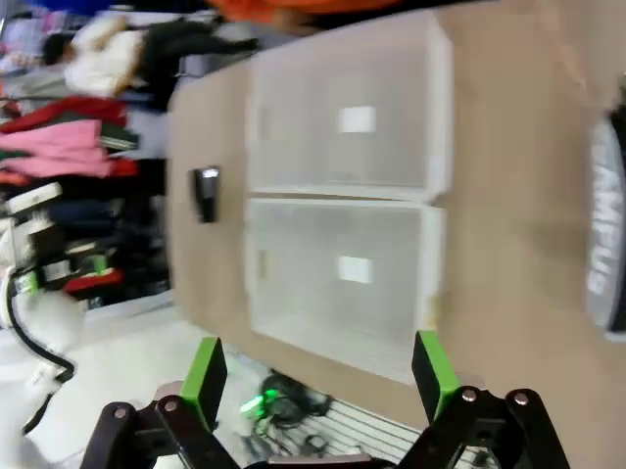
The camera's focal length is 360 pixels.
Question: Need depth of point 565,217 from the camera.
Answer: The image puts point 565,217 at a depth of 0.310 m.

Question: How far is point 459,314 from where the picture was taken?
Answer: The depth of point 459,314 is 0.405 m.

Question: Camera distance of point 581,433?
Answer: The scene depth at point 581,433 is 0.295 m.

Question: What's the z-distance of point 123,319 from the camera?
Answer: Point 123,319 is at a depth of 1.799 m.

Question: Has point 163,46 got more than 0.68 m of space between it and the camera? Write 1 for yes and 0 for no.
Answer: 1

